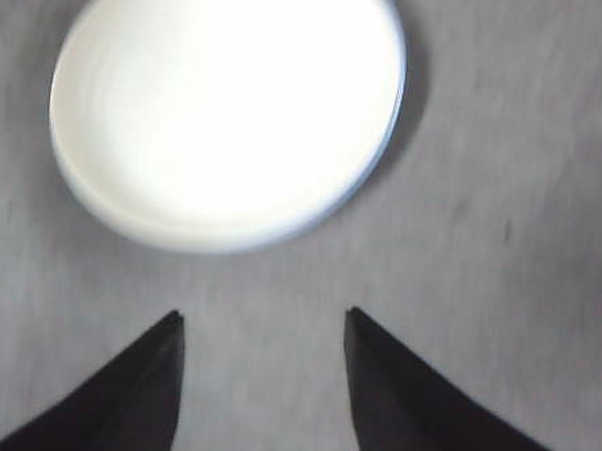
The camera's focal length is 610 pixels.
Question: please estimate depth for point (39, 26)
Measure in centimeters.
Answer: ~41.9 centimeters

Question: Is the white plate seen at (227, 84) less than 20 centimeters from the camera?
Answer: Nope

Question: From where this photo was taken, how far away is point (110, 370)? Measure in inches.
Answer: ~3.8 inches

